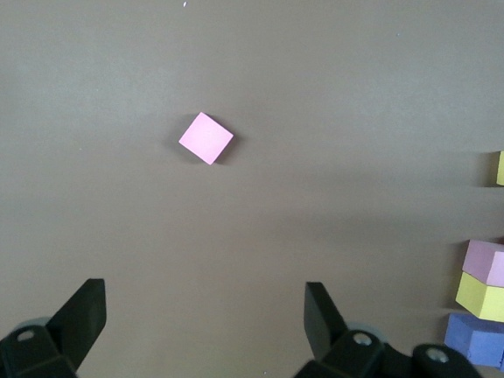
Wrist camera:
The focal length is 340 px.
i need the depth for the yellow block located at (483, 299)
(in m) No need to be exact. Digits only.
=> 0.57
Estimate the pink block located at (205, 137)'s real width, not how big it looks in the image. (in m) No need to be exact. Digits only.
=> 0.06
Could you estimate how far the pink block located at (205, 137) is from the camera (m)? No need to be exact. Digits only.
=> 0.53
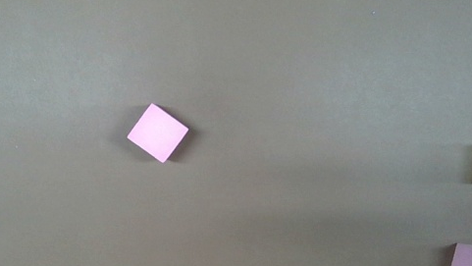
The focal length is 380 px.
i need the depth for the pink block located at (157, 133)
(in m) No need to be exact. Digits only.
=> 0.53
